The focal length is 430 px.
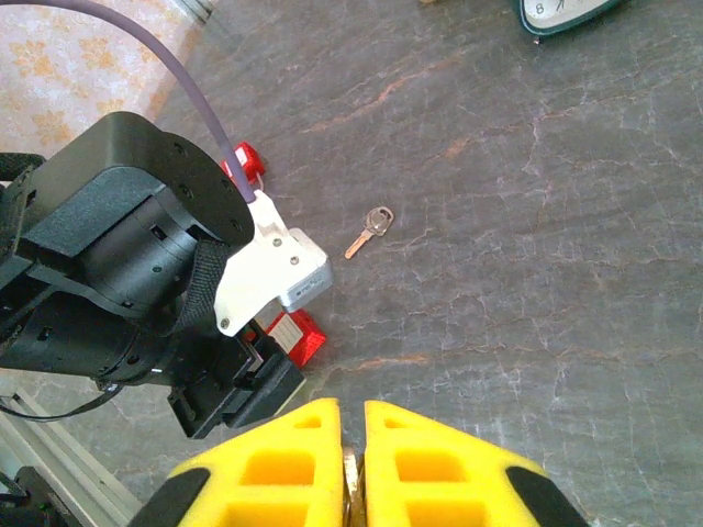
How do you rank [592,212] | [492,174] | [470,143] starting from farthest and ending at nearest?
1. [470,143]
2. [492,174]
3. [592,212]

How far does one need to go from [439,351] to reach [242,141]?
365 mm

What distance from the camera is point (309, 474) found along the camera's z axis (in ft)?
0.224

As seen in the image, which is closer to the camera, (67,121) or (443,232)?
(443,232)

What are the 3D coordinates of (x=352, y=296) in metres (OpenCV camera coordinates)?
(-0.003, 0.029, 0.340)

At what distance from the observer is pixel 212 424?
0.247 metres

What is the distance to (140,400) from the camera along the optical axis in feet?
1.407

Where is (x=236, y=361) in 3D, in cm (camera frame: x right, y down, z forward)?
(-6.9, 5.9, 24.8)

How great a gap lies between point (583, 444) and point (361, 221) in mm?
224

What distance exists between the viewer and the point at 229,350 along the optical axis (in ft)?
0.831

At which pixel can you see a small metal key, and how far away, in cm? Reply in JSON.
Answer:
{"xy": [374, 230], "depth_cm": 35.2}

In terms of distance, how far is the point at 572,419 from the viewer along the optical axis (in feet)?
0.752

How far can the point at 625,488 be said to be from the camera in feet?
0.678

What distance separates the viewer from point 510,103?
33.1 cm

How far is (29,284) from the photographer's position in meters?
0.170

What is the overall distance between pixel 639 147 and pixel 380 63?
0.861 feet

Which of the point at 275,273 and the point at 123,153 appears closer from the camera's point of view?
the point at 123,153

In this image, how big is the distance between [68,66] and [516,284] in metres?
0.729
